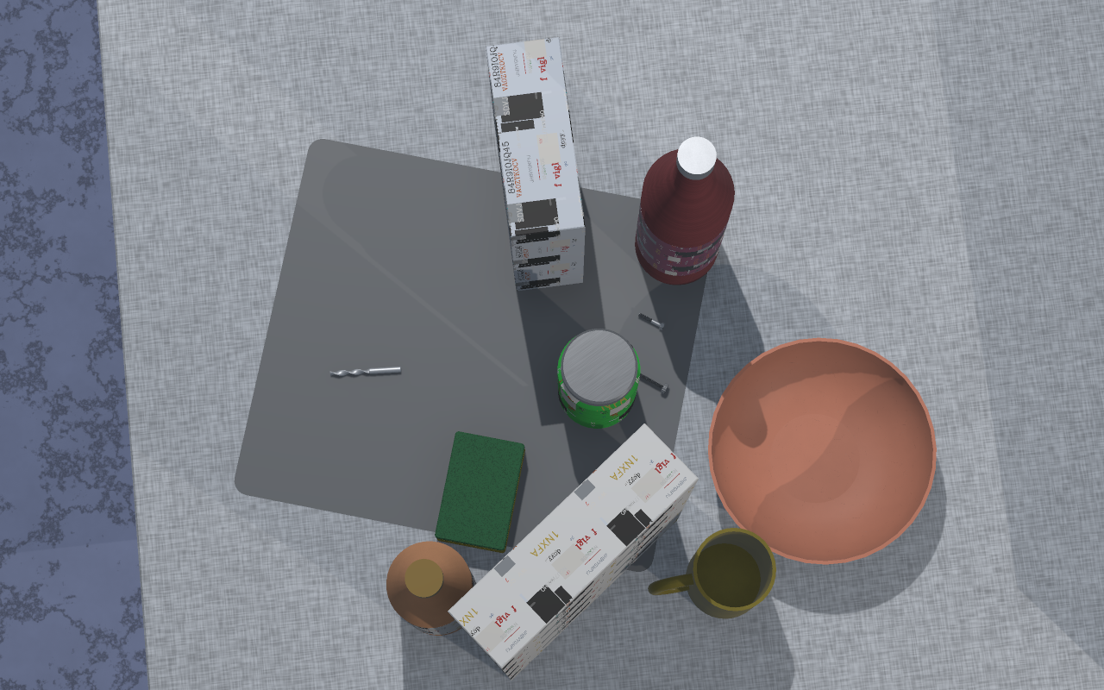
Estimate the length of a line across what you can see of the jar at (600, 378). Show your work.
Real size ≈ 6.7 cm
Edges: (558, 378), (638, 378)
Size in the image = 638 − 558 = 80 px
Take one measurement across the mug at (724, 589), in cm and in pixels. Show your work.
Real size ≈ 6.8 cm
Edges: (695, 552), (744, 613)
Size in the image = √((744 − 695)² + (613 − 552)²) = 78 px
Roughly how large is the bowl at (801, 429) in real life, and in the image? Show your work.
Real size ≈ 19.7 cm
Edges: (741, 370), (903, 531)
Size in the image = √((903 − 741)² + (531 − 370)²) = 228 px
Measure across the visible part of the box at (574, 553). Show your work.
Real size ≈ 20.1 cm
Edges: (480, 645), (676, 456)
Size in the image = √((676 − 480)² + (645 − 456)²) = 272 px
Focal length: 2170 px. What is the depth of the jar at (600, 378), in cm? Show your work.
Distance = focal length × real size / size in the image = 2170 × 6.7 / 80 = 181.7 cm
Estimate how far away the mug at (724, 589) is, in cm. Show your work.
Distance = focal length × real size / size in the image = 2170 × 6.8 / 78 = 189.2 cm
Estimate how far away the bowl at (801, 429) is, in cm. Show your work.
Distance = focal length × real size / size in the image = 2170 × 19.7 / 228 = 187.5 cm
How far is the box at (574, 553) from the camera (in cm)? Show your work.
Distance = focal length × real size / size in the image = 2170 × 20.1 / 272 = 160.4 cm
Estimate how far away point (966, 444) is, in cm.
192.8
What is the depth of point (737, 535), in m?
1.830
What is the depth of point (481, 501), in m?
1.892
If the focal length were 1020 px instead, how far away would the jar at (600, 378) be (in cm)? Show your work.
Distance = focal length × real size / size in the image = 1020 × 6.7 / 80 = 85.4 cm
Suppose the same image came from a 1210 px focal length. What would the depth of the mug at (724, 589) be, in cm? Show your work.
Distance = focal length × real size / size in the image = 1210 × 6.8 / 78 = 105.5 cm
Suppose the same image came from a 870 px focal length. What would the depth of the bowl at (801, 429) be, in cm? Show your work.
Distance = focal length × real size / size in the image = 870 × 19.7 / 228 = 75.2 cm
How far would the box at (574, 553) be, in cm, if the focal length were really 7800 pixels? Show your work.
Distance = focal length × real size / size in the image = 7800 × 20.1 / 272 = 576.4 cm
